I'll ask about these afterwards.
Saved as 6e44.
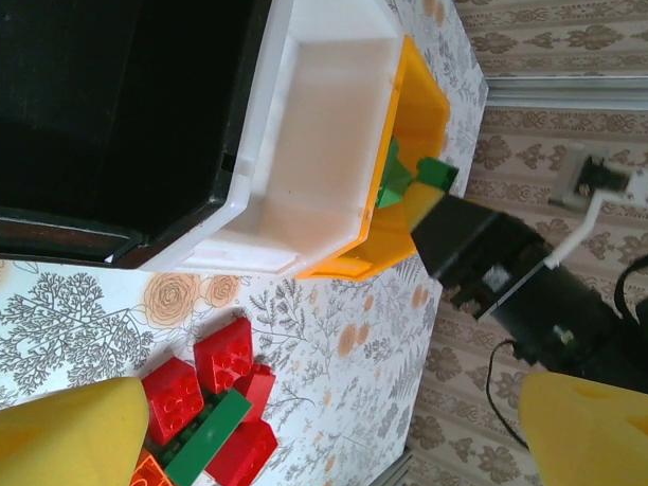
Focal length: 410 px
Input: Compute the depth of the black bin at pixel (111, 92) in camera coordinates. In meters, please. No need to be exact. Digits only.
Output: 0.20
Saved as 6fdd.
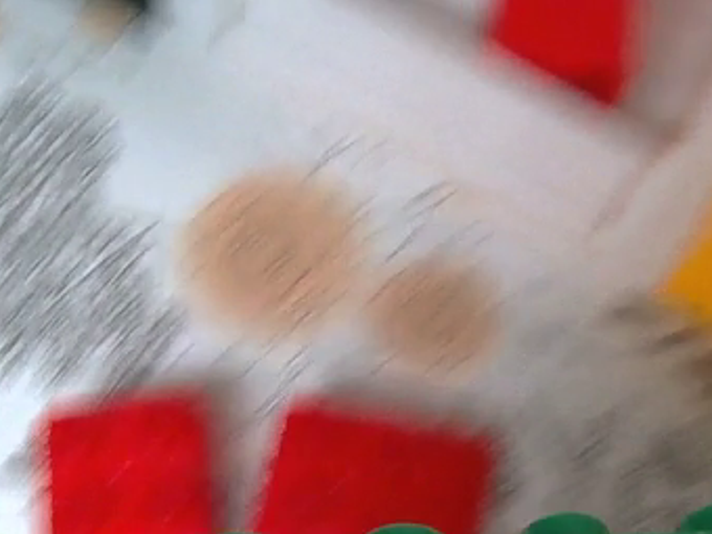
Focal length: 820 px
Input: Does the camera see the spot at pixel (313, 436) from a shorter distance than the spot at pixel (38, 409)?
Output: Yes
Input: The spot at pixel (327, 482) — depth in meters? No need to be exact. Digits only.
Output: 0.17
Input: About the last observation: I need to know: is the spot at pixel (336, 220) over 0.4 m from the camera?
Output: No
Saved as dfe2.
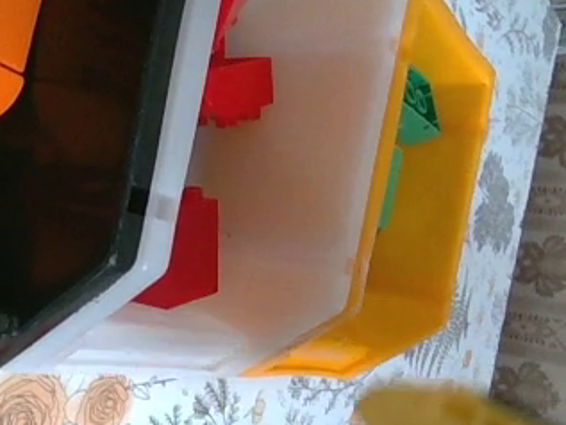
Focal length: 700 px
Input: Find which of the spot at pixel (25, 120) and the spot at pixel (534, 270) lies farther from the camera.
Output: spot at pixel (534, 270)
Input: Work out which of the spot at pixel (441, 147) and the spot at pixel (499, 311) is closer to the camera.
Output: spot at pixel (441, 147)
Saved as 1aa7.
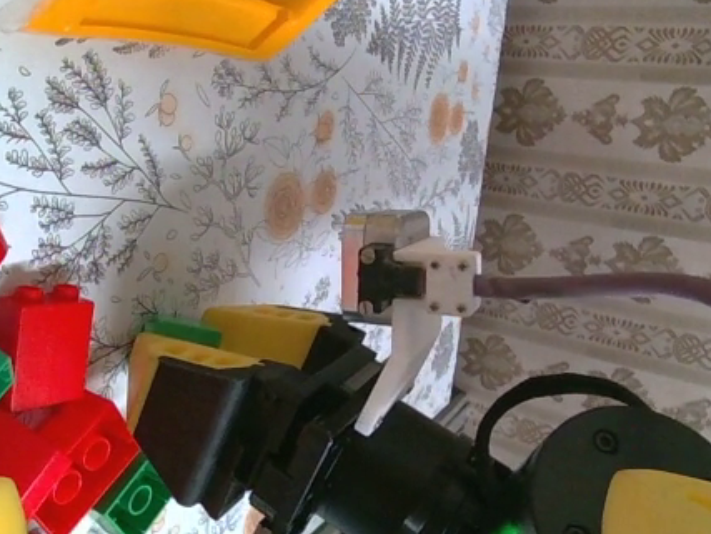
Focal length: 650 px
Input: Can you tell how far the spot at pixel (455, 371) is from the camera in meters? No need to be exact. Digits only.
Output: 0.78
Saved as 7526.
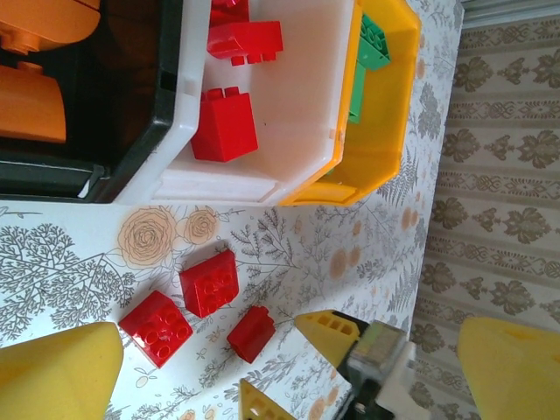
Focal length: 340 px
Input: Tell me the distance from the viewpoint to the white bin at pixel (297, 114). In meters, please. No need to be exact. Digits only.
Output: 0.24
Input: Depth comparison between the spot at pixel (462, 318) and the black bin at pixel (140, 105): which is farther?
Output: spot at pixel (462, 318)
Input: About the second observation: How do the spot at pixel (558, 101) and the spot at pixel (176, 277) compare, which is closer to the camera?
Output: spot at pixel (558, 101)
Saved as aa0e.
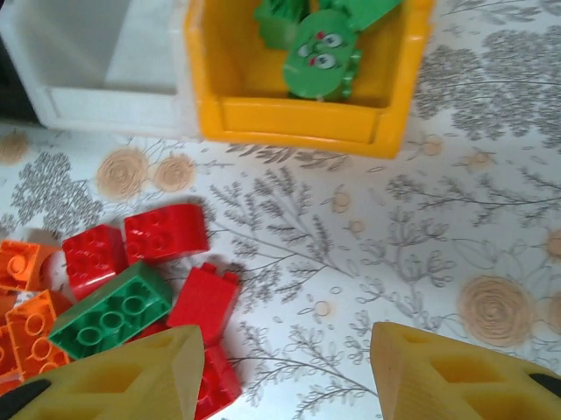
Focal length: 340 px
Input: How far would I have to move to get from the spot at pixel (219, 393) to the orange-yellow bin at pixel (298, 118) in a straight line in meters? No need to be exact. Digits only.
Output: 0.16
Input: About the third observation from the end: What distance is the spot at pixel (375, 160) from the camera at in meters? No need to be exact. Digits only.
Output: 0.45
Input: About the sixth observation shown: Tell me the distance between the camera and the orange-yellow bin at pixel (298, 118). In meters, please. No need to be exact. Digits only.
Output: 0.20
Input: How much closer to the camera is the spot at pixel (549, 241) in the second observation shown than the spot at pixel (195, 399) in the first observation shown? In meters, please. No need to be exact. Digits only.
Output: 0.09
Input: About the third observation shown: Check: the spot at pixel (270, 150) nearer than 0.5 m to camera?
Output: Yes
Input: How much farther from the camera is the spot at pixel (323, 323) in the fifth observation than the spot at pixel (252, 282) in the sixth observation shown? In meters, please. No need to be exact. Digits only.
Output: 0.10
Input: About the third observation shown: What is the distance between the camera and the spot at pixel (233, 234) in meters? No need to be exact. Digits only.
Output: 0.30
